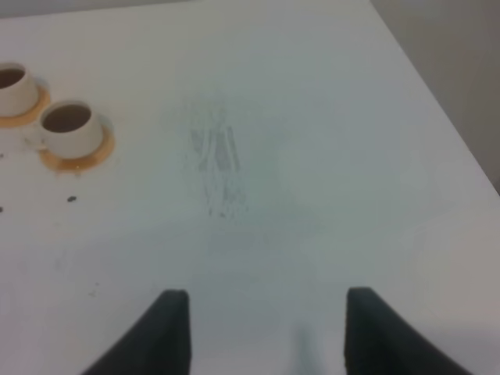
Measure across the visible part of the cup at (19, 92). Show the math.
True size: about 5.7 cm
Endpoints: (19, 64), (19, 115)
Size in pixels = 115 - 64 = 51 px
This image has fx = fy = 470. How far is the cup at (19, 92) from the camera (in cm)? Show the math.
Depth = focal length * true size / size in pixels = 470 * 5.7 / 51 = 52.5 cm
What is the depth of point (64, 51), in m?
0.610
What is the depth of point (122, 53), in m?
0.608
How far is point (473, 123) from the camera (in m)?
0.818
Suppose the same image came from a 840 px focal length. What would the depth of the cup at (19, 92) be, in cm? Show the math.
Depth = focal length * true size / size in pixels = 840 * 5.7 / 51 = 93.9 cm
